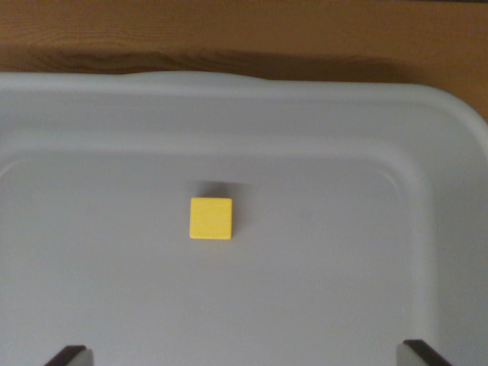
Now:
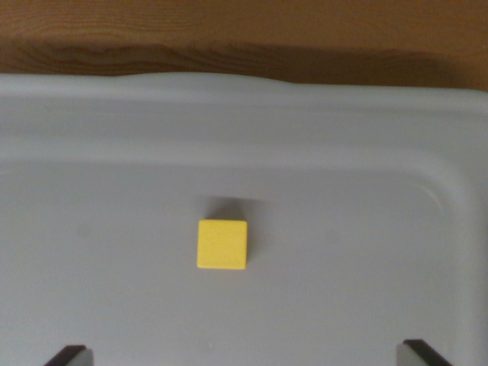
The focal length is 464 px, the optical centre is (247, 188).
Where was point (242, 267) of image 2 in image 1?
[228, 237]
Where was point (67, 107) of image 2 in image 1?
[80, 101]
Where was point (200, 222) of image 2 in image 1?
[192, 199]
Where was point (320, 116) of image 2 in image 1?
[291, 108]
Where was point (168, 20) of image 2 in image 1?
[163, 31]
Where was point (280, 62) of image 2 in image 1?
[260, 67]
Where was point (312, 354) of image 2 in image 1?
[289, 315]
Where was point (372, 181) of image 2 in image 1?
[339, 167]
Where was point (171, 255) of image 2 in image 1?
[167, 232]
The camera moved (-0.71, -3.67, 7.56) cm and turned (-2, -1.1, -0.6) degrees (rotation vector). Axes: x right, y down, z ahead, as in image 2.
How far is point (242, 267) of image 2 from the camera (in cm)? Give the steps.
In image 1: (228, 237)
Lens distortion: small
Corrected for the turn = (228, 237) rotated by (2, 1.1, 0.6) degrees = (237, 220)
Parallax in y = 220 - 267 = -47 px
Pixels from centre = 220 - 188 = 32 px
Depth = (focal length × move down - pixels from centre × move ahead) / parallax = (464 × (-3.67) - 32 × 7.56) / (-47) = (-1702.88 - 241.92) / (-47) = -1944.8 / (-47) = 41.4 cm
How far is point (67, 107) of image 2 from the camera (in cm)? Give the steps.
In image 1: (80, 101)
Lens distortion: small
Corrected for the turn = (80, 101) rotated by (2, 1.1, 0.6) degrees = (90, 83)
Parallax in y = 83 - 107 = -24 px
Pixels from centre = 83 - 188 = -105 px
Depth = (focal length × move down - pixels from centre × move ahead) / parallax = (464 × (-3.67) - (-105) × 7.56) / (-24) = (-1702.88 - (-793.8)) / (-24) = -909.08 / (-24) = 37.9 cm
